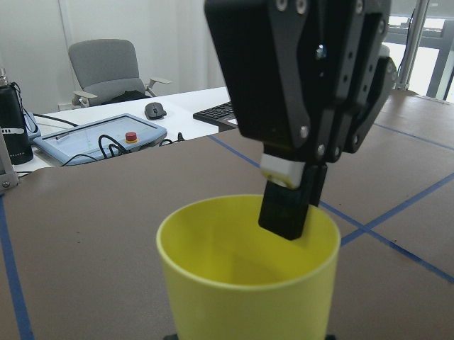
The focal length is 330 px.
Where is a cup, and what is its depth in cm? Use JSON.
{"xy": [259, 275], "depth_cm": 17.8}
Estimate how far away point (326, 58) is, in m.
0.15
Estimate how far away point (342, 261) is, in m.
0.40
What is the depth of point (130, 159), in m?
0.62
